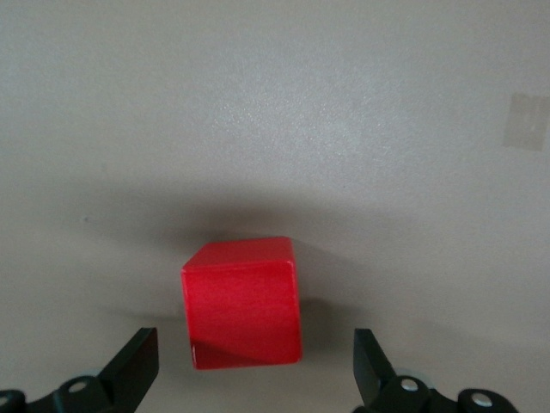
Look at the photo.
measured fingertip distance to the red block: 4.7 cm.
